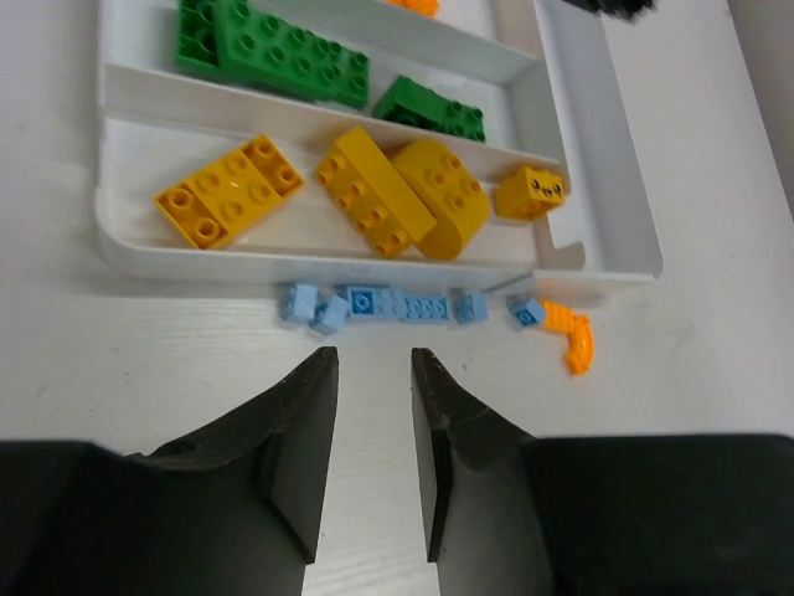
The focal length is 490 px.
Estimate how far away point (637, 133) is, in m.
0.452
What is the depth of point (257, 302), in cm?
23.2
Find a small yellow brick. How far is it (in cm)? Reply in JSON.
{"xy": [532, 191], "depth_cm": 29.7}
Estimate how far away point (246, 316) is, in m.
0.227
